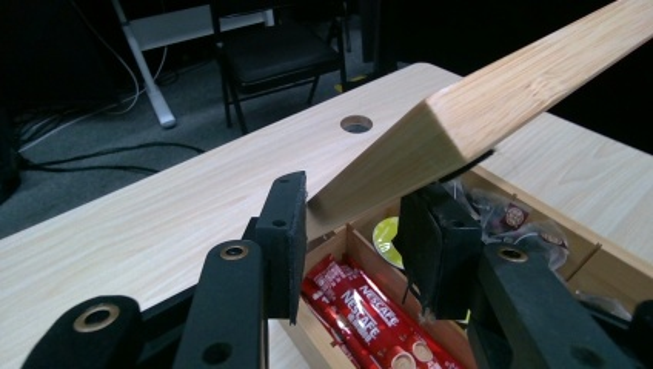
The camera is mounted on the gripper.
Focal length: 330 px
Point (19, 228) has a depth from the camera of 4.0 ft.
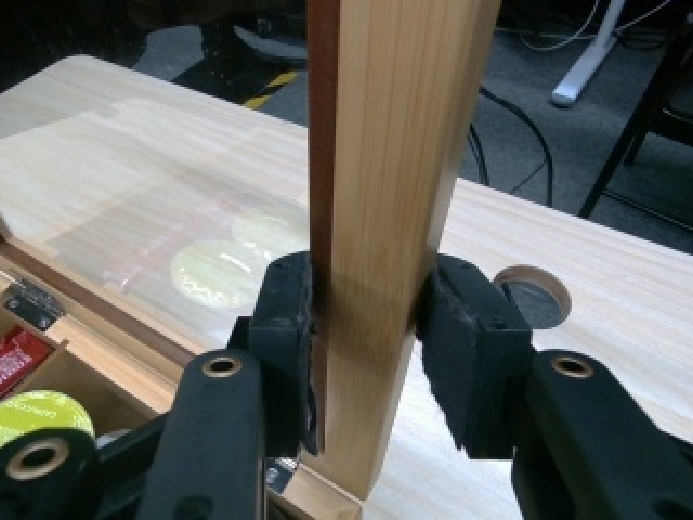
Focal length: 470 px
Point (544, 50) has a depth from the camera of 5.6 ft.
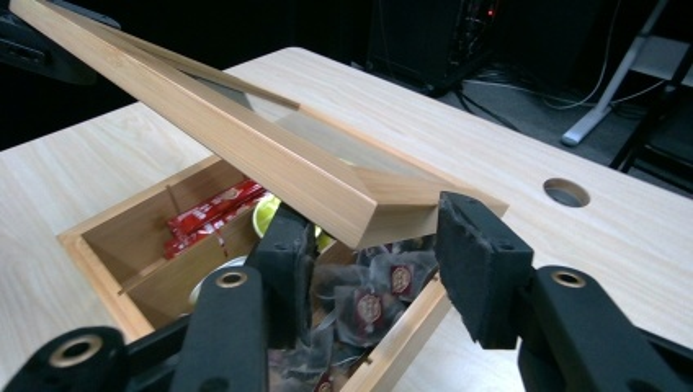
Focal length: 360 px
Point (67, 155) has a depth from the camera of 1.4 ft.
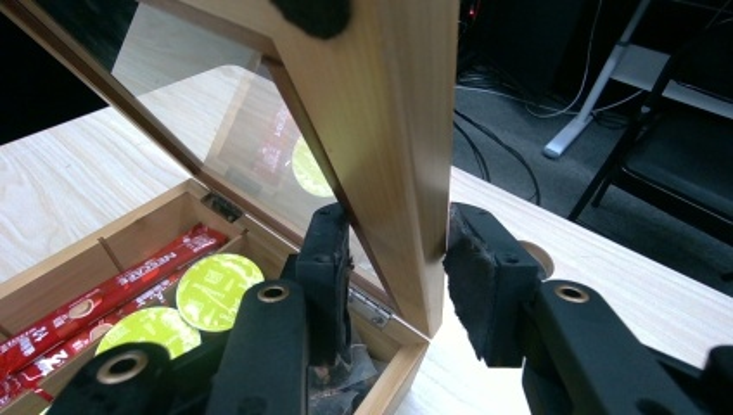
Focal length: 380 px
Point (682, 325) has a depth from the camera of 1.1 ft.
